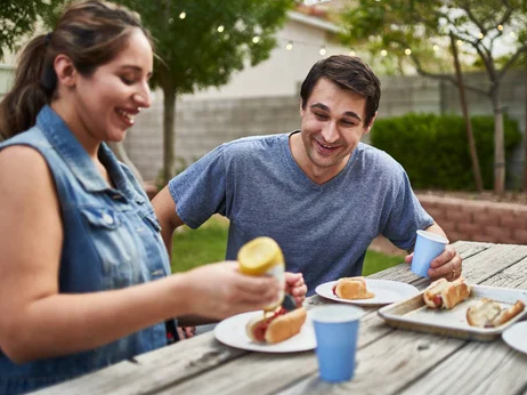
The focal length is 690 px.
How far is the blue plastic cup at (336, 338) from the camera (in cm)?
139.0
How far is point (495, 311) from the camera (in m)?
1.798
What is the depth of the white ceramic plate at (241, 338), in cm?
165.9
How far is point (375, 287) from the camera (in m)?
2.145
